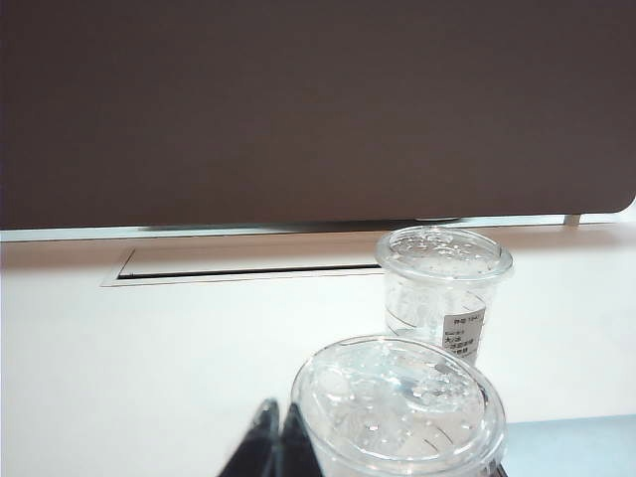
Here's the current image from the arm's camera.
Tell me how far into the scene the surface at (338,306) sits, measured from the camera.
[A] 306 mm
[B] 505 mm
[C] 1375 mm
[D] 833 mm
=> [B]
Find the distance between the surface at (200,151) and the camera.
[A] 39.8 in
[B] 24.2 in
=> [B]
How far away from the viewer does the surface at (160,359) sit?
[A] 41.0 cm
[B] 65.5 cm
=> [A]
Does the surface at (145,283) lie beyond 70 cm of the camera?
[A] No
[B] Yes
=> [A]
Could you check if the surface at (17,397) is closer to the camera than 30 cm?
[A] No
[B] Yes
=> [A]
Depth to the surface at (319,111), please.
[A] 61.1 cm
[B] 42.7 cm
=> [A]
